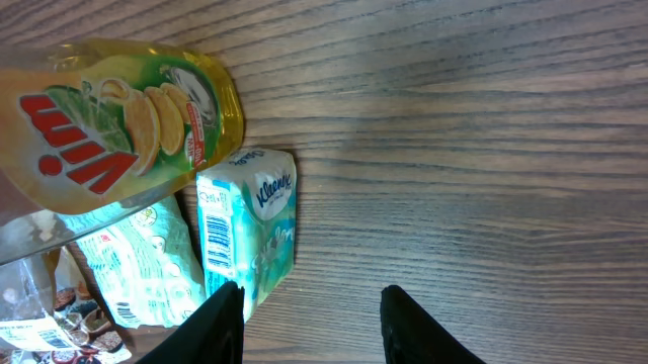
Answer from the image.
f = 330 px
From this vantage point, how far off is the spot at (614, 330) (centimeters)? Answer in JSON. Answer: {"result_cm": 16.4}
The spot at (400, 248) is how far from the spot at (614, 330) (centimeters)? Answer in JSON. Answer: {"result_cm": 11.2}
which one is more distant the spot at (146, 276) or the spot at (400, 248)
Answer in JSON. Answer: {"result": "spot at (146, 276)"}
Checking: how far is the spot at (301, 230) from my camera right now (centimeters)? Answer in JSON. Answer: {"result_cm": 19.1}
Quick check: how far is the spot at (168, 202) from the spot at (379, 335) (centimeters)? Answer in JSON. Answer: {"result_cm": 15.0}
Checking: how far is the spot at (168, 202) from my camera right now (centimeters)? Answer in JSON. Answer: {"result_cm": 18.8}
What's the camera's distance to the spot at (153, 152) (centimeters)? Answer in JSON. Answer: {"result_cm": 11.7}
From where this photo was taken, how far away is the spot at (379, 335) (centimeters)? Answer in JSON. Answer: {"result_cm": 20.2}
